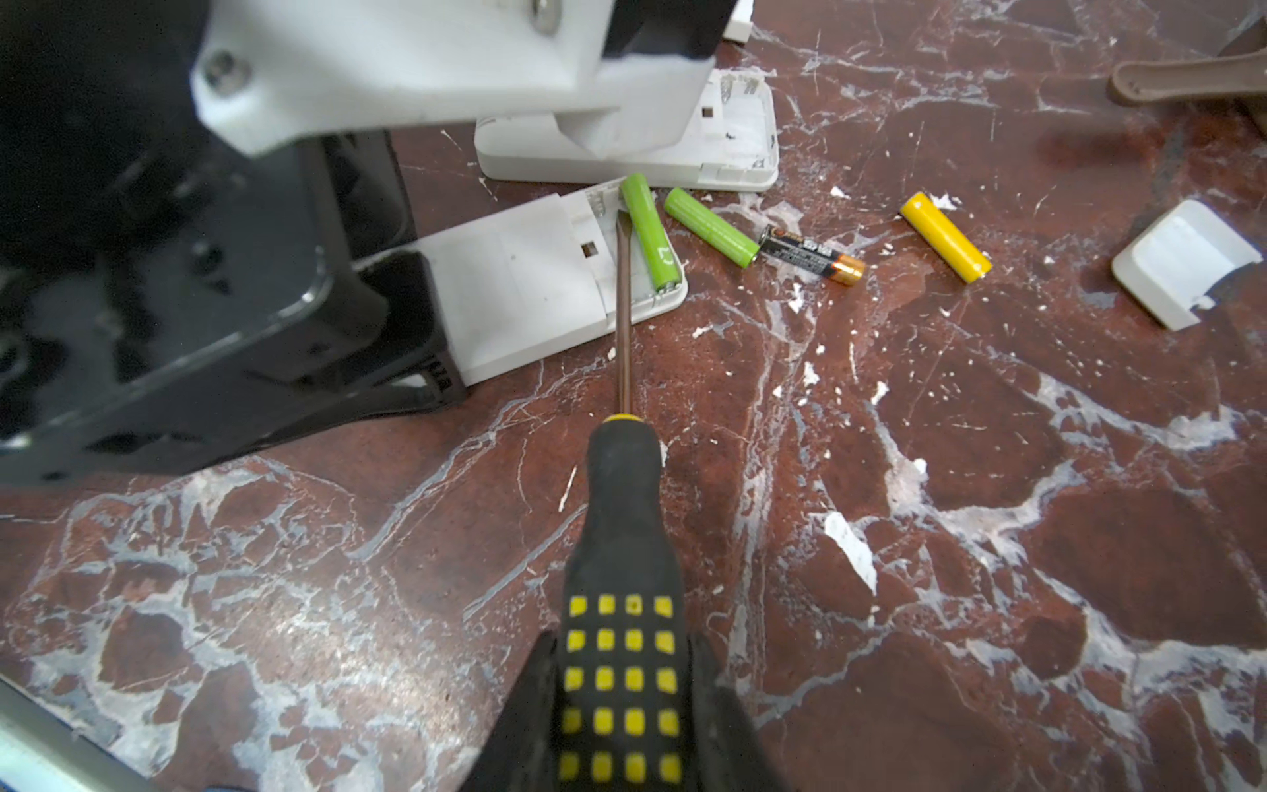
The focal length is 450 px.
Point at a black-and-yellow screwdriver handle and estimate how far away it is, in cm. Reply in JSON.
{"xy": [622, 655], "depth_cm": 6.9}
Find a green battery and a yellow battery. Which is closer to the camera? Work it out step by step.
Green battery: pixel (662, 265), depth ≈ 16.4 cm
Yellow battery: pixel (930, 221), depth ≈ 19.3 cm
Comparison: 16.4 < 19.3
Closer: green battery
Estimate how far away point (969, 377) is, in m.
0.182
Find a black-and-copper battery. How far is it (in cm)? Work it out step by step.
Location: (785, 245)
Edges: (761, 236), (861, 276)
Size in pixels = √((861 − 761)² + (276 − 236)²) = 108 px
Real size ≈ 4.3 cm
Distance = focal length × real size / size in pixels = 450 × 4.3 / 108 = 17.9 cm
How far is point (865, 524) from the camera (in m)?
0.162
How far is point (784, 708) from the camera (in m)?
0.143
